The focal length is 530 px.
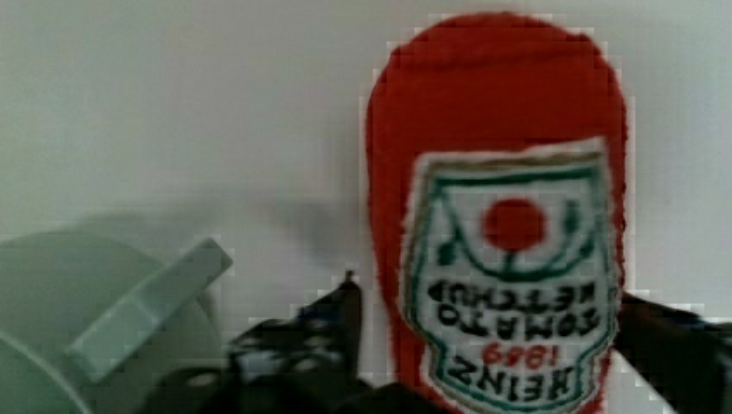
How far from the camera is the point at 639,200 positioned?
175 millimetres

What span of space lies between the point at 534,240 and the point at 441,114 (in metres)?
0.043

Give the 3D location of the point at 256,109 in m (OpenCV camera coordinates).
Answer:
(-0.038, -0.029, 0.171)

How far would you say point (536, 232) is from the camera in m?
0.142

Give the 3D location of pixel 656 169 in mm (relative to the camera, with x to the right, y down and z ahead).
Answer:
(92, -10, 174)

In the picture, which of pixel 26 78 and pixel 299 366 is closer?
pixel 299 366

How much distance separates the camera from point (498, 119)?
0.147m

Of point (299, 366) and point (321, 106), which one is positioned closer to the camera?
point (299, 366)

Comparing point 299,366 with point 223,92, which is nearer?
point 299,366

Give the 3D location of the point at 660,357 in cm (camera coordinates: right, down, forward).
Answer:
(7.4, 4.0, 13.7)

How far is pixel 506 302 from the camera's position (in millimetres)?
145

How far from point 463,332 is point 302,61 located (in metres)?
0.097

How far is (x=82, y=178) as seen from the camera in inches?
6.91

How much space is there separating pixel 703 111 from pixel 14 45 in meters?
0.221

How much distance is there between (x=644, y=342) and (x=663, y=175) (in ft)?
0.193

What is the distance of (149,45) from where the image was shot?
0.167 metres

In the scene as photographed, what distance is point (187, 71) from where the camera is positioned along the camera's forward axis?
16.8 cm

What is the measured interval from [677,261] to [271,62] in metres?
0.146

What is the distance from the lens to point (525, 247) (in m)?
0.143

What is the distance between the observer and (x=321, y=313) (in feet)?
0.447

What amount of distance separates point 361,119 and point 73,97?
0.091 m
